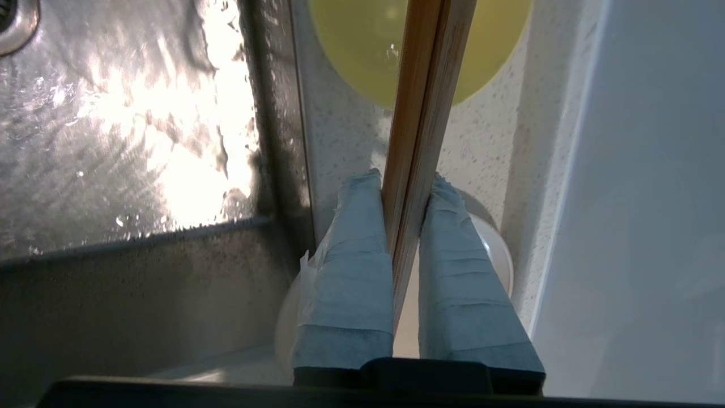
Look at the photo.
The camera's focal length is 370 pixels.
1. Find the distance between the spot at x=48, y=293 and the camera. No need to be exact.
379 millimeters
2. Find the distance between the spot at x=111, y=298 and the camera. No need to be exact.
376 millimeters
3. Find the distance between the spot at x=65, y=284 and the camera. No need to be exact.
389 millimeters
